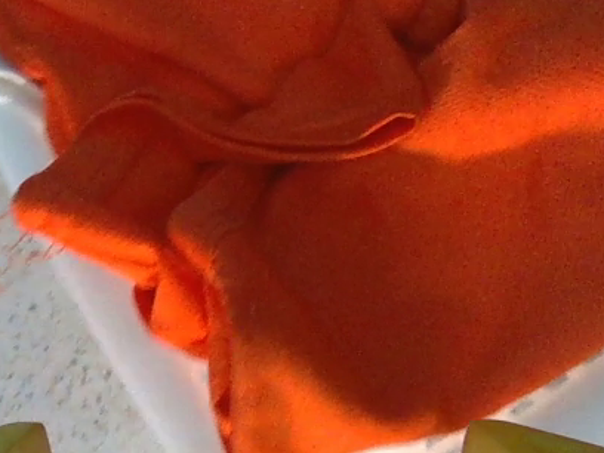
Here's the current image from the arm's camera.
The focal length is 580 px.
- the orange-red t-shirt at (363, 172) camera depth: 15.6 cm
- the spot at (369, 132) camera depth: 14.3 cm
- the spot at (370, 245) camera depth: 15.0 cm
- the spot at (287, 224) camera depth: 15.1 cm
